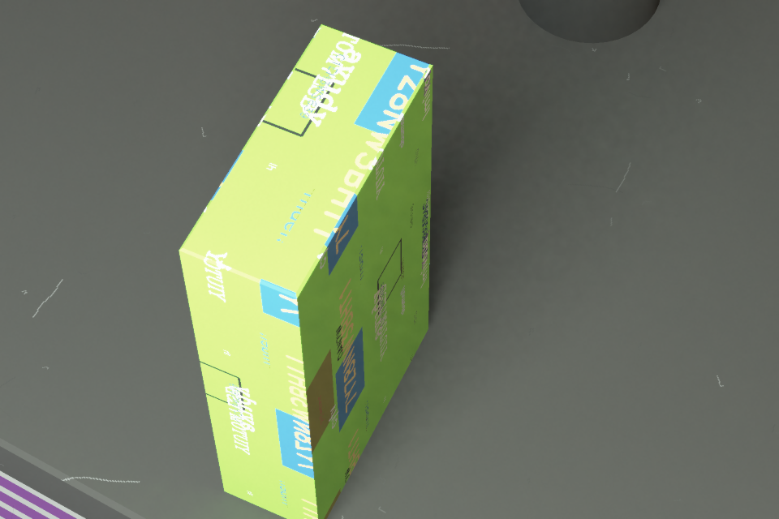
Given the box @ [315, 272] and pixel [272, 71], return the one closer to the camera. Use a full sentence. In the comparison between the box @ [315, 272] and pixel [272, 71], the closer to the camera is the box @ [315, 272].
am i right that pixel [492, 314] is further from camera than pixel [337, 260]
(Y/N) Y
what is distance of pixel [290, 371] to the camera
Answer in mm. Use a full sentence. Measured from the camera, pixel [290, 371] is 571mm away.
